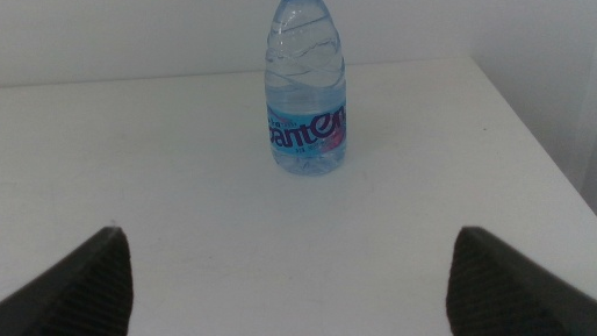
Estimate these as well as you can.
sideways move needed to align with the bottle?
Answer:
0.9 in right
What's the remaining forward stroke to the bottle?
Answer:
11.1 in
